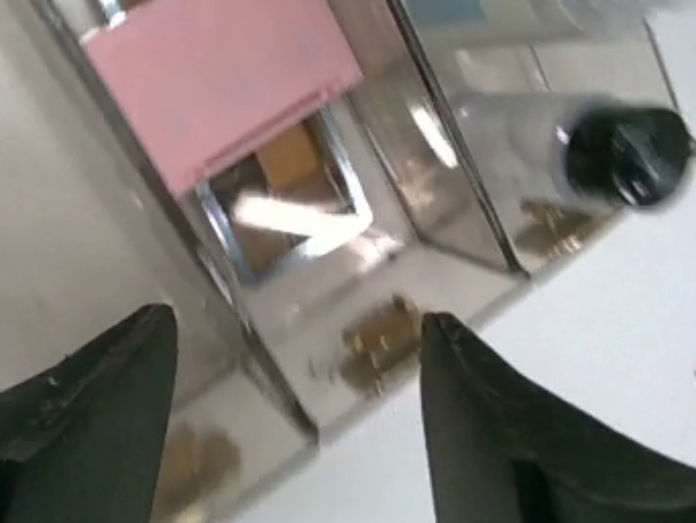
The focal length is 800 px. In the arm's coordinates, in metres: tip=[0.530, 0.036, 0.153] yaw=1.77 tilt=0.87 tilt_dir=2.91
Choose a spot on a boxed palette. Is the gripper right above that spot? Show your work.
Boxed palette: pixel (292, 171)
Going straight down, the gripper lands at: (147, 249)
Error right in the image ≈ 0.048 m
Error up in the image ≈ 0.024 m
Image right, in the arm's axes = (cos(yaw), sin(yaw)) = (cos(1.77), sin(1.77)) = (-0.198, 0.980)
Image up, in the arm's axes = (-sin(yaw), cos(yaw)) = (-0.980, -0.198)
Move = error right × image right + error up × image up = 0.048 × (-0.198, 0.980) + 0.024 × (-0.980, -0.198) = (-0.033, 0.042) m
New position = tip + move = (0.530, 0.036) + (-0.033, 0.042) = (0.497, 0.078) m
Distance to move = √((-0.033)² + 0.042²) = 0.053 m
Lined up (within 0.02 m)? 0.053 ≥ 0.02, so no
